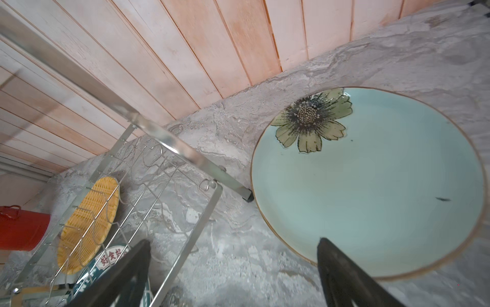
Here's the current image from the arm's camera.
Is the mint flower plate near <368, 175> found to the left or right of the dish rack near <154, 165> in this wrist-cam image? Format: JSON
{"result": "right"}
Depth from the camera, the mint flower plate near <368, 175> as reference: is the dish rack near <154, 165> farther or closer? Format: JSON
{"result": "farther"}
